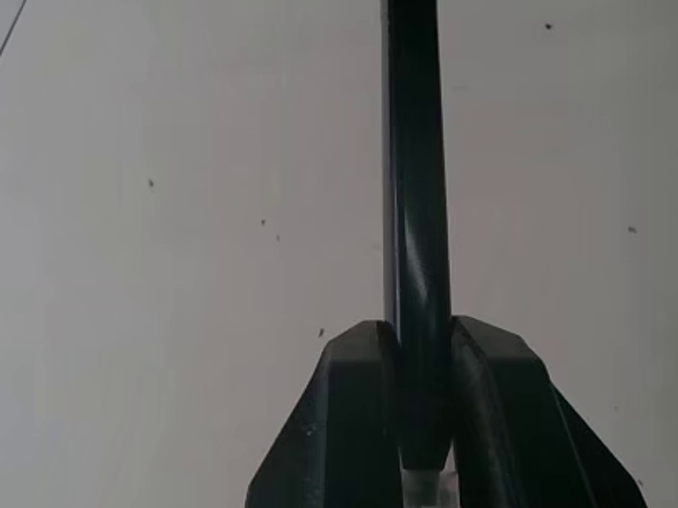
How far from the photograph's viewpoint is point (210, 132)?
0.207 meters

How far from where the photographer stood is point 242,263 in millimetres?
175

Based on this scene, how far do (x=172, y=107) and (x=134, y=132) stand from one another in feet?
0.049

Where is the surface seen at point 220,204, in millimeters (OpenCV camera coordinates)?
(-34, -14, 190)

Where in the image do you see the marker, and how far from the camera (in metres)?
(413, 204), 0.097 metres

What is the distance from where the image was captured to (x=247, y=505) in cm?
6.4

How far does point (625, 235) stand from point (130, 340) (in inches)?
4.95

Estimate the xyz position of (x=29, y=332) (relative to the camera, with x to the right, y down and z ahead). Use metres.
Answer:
(-0.087, 0.022, 0.184)

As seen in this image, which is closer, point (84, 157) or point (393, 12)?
point (393, 12)

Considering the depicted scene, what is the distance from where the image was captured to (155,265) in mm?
184

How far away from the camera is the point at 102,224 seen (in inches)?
7.83

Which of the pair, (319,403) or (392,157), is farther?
(392,157)

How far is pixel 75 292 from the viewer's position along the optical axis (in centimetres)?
18.7

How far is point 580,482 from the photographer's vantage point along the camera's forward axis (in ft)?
0.205

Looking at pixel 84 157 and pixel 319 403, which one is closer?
pixel 319 403

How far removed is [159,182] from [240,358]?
0.071 metres

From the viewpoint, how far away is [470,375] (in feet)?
0.257
